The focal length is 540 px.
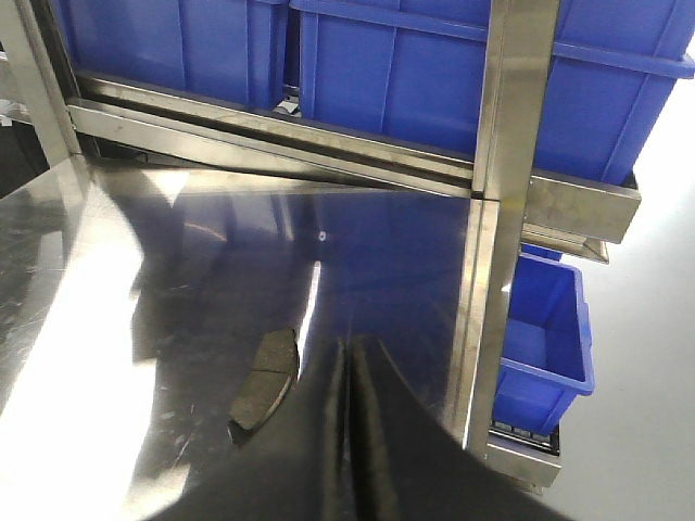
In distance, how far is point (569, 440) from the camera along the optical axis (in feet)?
4.220

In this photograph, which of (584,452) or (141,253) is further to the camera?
(584,452)

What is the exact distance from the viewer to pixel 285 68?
77.5 cm

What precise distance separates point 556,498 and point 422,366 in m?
0.948

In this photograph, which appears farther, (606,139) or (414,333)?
(606,139)

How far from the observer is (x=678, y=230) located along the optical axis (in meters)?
1.999

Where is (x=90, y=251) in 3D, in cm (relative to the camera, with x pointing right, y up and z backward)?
(-27.6, -0.9, -58.2)

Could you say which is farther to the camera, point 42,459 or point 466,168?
point 466,168

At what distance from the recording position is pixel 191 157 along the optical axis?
0.752 meters

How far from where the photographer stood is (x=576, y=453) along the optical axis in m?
1.258

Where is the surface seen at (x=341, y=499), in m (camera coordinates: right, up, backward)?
(-0.003, -0.158, -0.331)

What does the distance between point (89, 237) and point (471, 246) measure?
42.3cm

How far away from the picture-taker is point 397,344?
456 millimetres

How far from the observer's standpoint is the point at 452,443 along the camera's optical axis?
0.252 ft

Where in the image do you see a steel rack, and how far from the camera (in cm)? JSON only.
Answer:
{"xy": [509, 129], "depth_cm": 59.0}

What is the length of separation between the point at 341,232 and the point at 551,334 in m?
0.811

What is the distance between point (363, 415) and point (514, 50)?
1.741ft

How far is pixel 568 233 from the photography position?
2.377ft
